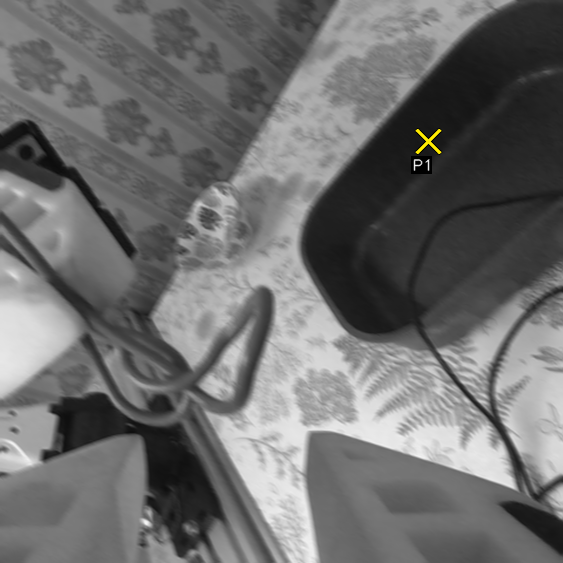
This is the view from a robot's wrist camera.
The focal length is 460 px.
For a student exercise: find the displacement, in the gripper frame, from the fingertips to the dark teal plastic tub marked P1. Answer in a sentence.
You'd move 0.174 m right, 0.017 m up and 0.319 m forward.

